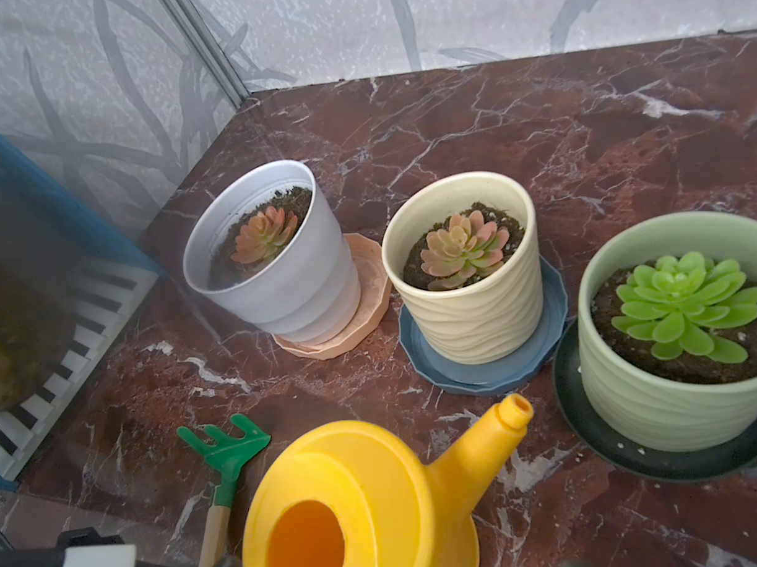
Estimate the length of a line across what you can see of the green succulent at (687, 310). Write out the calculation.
Real size ≈ 5.4 cm
Opposite edges: (681, 354), (696, 251)
Size in pixels = √((696 - 681)² + (354 - 251)²) = 104 px
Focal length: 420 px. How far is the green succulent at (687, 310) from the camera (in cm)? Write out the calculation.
Distance = focal length × real size / size in pixels = 420 × 5.4 / 104 = 21.8 cm
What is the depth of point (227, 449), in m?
0.378
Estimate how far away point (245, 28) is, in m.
0.697
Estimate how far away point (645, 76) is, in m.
0.423
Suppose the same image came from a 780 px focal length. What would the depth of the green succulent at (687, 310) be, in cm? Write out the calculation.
Distance = focal length × real size / size in pixels = 780 × 5.4 / 104 = 40.5 cm
